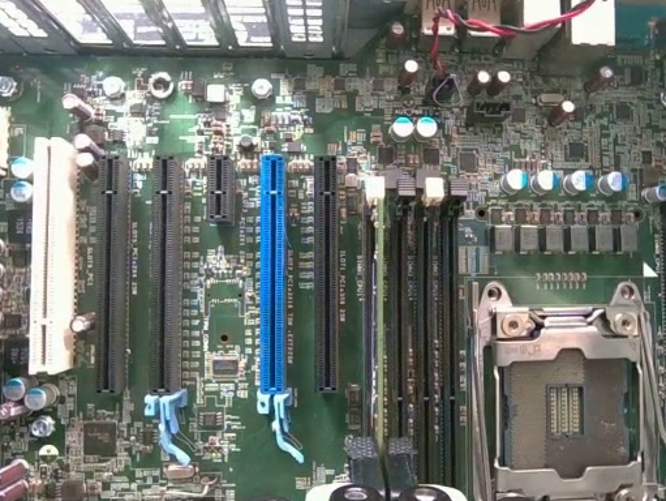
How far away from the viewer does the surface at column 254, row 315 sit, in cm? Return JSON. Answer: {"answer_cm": 20.3}
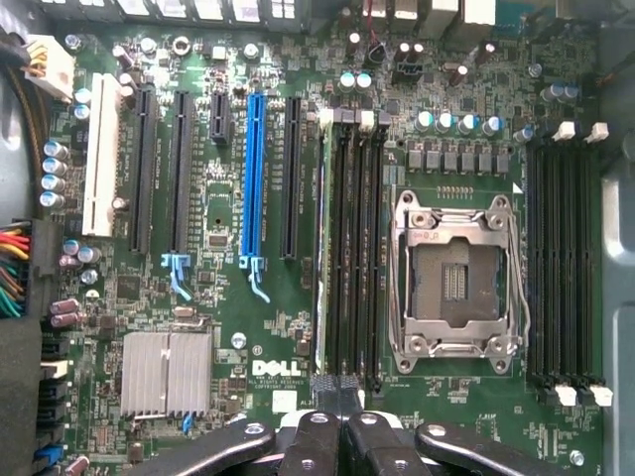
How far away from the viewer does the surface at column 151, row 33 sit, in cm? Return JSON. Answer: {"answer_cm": 22.3}
